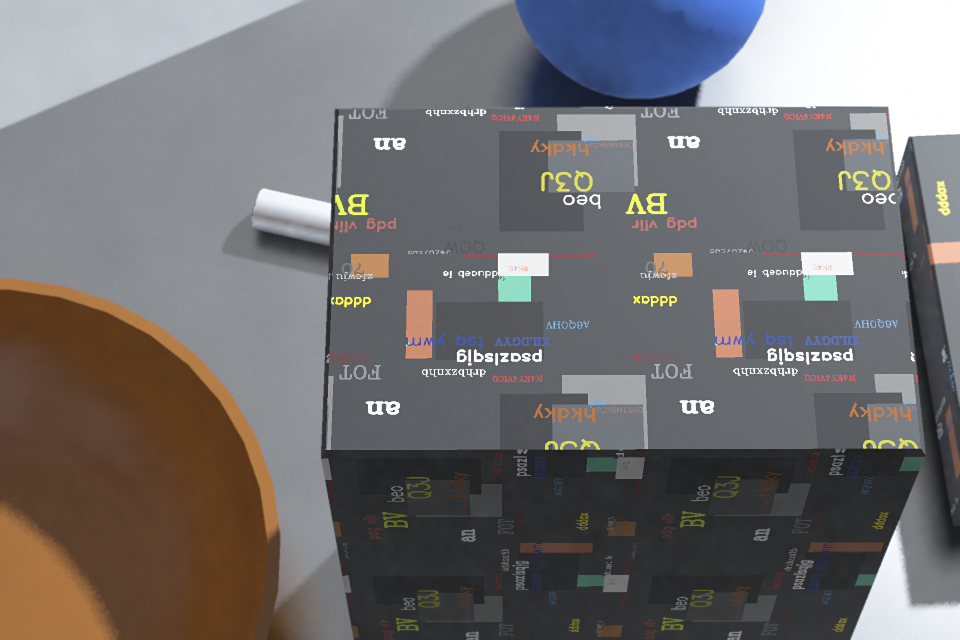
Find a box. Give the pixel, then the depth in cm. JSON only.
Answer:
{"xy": [616, 371], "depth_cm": 34.8}

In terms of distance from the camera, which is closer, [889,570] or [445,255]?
[445,255]

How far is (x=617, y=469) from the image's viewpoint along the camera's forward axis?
346 mm

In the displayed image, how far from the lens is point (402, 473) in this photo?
0.347 meters

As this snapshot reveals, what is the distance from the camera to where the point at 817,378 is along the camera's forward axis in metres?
0.347

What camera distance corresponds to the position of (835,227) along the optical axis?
36.0 cm

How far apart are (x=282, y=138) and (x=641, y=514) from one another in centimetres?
24.0

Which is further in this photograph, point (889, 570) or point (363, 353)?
point (889, 570)

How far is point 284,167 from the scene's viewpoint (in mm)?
569

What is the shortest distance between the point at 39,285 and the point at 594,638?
0.171 metres

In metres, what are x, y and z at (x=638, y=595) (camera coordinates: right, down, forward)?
(0.029, 0.050, 0.395)

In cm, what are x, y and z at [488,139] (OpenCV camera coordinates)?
(0.1, -3.1, 36.9)

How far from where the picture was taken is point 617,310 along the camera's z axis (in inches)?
13.89

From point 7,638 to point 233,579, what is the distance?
57 mm

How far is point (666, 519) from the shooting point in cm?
36.4

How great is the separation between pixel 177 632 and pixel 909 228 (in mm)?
209

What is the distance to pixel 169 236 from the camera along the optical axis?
559mm

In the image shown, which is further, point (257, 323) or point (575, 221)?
point (257, 323)
